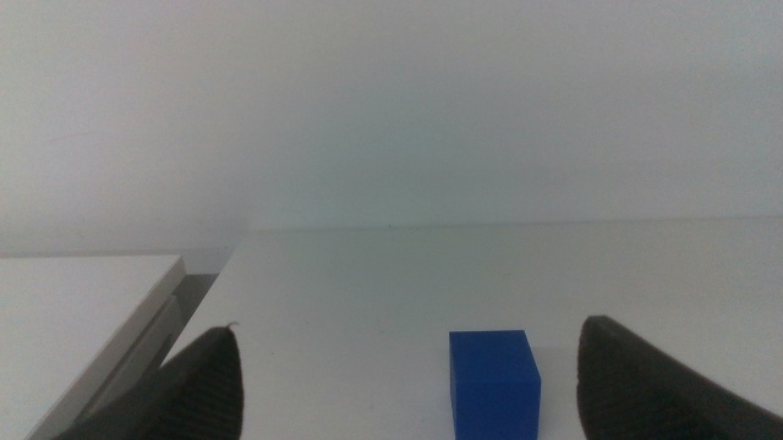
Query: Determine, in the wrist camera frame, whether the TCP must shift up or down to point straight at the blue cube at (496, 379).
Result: down
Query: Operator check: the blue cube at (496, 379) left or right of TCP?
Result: right
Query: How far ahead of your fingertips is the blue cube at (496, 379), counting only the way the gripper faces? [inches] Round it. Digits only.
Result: 6
